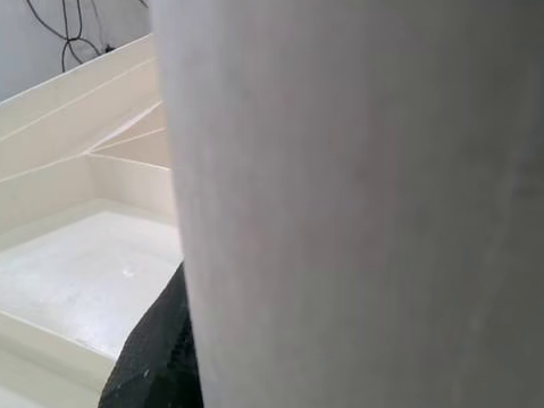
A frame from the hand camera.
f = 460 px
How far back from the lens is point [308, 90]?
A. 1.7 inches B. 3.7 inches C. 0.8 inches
A.
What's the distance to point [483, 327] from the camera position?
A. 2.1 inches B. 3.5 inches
A.
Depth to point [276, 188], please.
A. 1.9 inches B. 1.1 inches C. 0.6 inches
A.
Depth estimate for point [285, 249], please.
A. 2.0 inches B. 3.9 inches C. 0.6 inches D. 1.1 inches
A.
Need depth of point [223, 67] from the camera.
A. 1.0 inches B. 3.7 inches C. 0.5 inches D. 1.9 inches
D.
